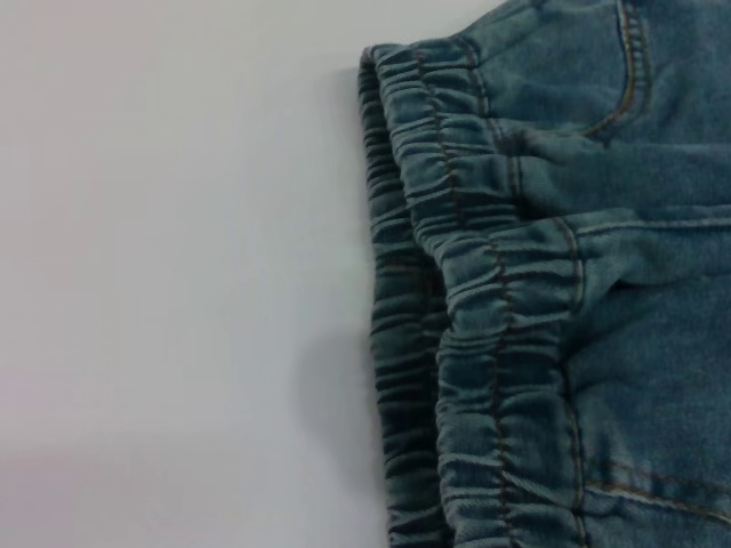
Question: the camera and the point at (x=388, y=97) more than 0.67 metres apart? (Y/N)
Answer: N

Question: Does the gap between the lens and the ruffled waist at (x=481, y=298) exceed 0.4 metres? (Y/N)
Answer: N

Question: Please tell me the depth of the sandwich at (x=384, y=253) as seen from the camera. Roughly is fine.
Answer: not in the image

